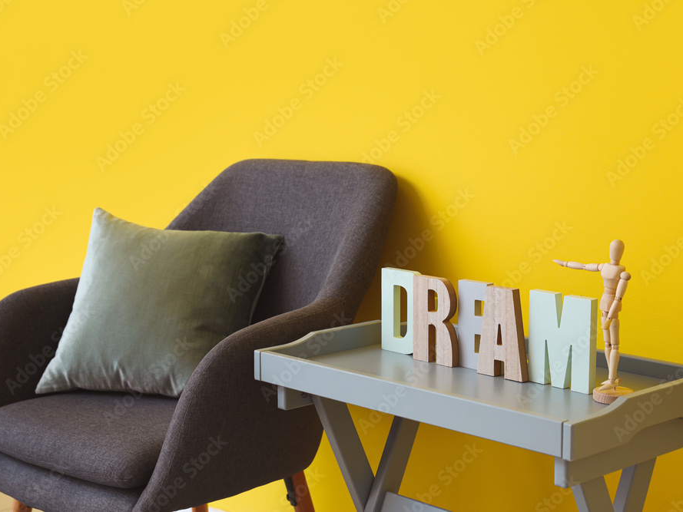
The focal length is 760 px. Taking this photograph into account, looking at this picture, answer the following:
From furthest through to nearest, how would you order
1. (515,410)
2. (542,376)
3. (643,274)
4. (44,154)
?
(44,154)
(643,274)
(542,376)
(515,410)

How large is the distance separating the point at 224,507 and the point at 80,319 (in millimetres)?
882

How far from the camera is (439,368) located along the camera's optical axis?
137 cm

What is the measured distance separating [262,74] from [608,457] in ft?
4.81

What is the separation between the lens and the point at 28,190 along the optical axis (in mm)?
2846

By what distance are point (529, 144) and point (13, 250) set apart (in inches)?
82.5

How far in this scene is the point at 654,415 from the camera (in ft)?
3.61

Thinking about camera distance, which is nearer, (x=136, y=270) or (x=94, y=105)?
(x=136, y=270)

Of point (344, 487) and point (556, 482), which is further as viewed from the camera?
point (344, 487)

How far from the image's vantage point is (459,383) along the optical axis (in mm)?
1270

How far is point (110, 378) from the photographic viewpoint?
1.80m

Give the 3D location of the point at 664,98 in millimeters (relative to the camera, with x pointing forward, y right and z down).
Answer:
(1487, 628, -307)

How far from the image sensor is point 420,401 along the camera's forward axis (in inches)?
45.8

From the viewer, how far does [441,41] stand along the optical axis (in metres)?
1.80

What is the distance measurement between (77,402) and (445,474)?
90 centimetres

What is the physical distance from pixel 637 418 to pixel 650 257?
1.81ft

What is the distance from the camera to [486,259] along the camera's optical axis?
178cm

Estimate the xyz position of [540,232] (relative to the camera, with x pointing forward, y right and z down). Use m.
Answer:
(1.68, 0.44, -0.05)

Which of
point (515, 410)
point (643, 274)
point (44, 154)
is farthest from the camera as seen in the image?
point (44, 154)

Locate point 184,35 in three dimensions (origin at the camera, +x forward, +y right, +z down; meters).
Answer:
(2.33, -0.48, -0.67)

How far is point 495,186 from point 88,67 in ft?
5.16

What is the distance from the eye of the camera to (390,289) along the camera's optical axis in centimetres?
151

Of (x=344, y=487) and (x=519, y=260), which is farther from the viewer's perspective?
(x=344, y=487)
